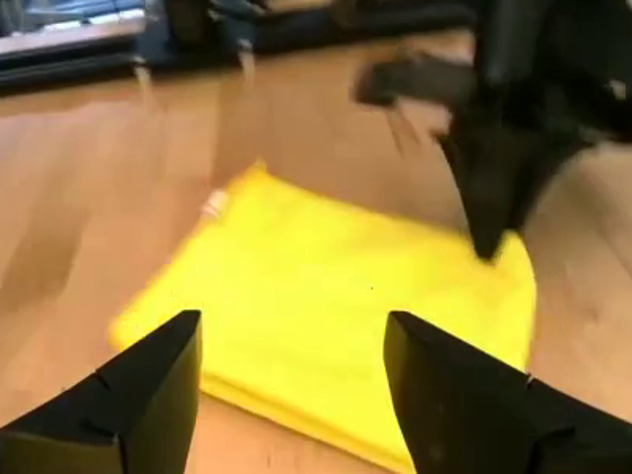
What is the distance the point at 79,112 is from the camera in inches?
18.92

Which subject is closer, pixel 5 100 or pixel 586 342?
pixel 586 342

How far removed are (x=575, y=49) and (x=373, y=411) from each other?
0.662ft

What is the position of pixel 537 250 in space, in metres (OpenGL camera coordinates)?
(0.129, -0.008, -0.320)

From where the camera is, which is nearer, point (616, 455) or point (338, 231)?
point (616, 455)

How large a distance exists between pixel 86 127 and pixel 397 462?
15.67 inches

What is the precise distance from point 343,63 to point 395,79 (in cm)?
27.0

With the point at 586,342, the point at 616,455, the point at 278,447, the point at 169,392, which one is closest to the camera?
the point at 616,455

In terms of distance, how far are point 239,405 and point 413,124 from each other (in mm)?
273

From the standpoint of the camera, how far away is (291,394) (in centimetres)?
25.1

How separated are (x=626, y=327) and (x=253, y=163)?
26.1 centimetres

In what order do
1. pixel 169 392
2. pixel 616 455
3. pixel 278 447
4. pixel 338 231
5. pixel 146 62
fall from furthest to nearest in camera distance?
1. pixel 146 62
2. pixel 338 231
3. pixel 278 447
4. pixel 169 392
5. pixel 616 455

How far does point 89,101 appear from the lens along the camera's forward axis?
495 mm

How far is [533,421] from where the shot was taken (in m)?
0.064

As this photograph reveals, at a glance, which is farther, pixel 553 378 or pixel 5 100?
pixel 5 100

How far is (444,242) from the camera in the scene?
0.319 m

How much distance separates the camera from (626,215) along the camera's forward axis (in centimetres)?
33.8

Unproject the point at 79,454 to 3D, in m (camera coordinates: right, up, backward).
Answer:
(-0.022, -0.020, -0.045)

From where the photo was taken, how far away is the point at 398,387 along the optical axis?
9.8cm

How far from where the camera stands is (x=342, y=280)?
1.009 feet

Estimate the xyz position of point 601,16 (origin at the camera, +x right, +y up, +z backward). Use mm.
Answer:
(135, 105, -264)

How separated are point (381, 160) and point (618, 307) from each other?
0.179 metres

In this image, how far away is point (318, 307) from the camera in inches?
11.55
